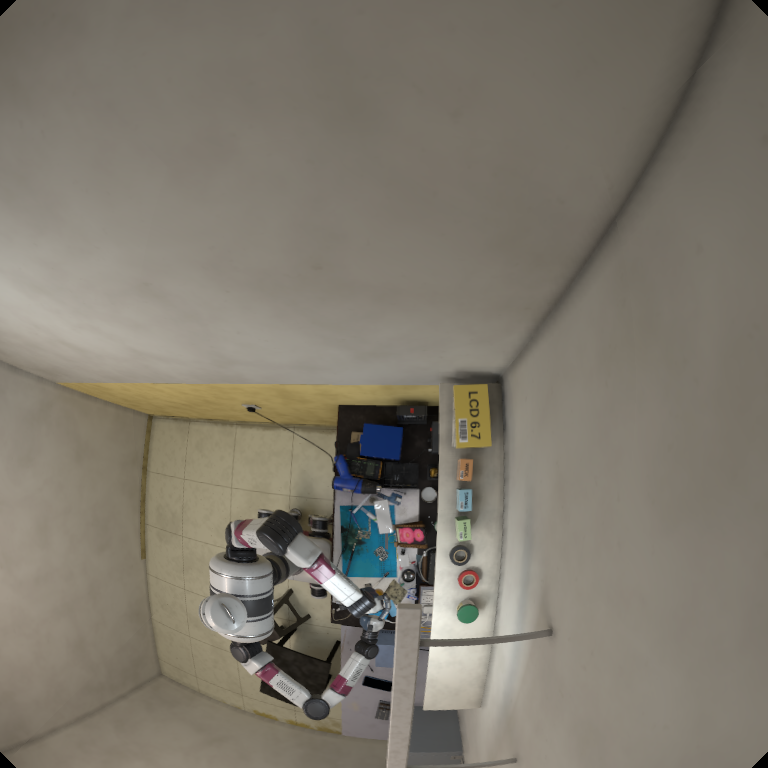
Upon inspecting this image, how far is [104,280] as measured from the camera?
1.467ft

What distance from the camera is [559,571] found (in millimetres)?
449

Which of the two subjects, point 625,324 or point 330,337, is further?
point 330,337

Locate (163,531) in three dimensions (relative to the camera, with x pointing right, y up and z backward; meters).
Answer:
(-1.915, -1.281, -2.118)

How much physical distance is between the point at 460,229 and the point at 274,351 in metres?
0.620

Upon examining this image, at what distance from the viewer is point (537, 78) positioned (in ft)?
0.533

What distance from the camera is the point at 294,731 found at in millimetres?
1450

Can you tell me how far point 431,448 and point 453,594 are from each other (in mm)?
649

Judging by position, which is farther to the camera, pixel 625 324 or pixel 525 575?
pixel 525 575

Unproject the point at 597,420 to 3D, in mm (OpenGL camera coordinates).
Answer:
(313, -53, -396)

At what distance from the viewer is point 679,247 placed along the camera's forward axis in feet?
0.658

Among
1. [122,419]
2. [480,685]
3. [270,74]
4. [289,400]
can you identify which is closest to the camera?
[270,74]

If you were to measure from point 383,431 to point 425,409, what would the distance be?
20.2cm

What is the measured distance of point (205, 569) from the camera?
2007mm

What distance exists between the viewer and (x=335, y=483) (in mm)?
1305

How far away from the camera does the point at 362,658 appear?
34.27 inches

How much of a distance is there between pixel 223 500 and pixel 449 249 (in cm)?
244.5

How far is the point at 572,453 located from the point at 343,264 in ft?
1.601

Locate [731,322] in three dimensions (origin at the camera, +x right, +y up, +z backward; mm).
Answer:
(287, 51, -148)

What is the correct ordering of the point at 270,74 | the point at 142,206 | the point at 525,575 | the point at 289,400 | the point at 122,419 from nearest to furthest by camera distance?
the point at 270,74 → the point at 142,206 → the point at 525,575 → the point at 289,400 → the point at 122,419

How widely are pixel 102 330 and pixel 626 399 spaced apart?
1187 millimetres

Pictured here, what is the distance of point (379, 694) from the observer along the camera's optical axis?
1055mm
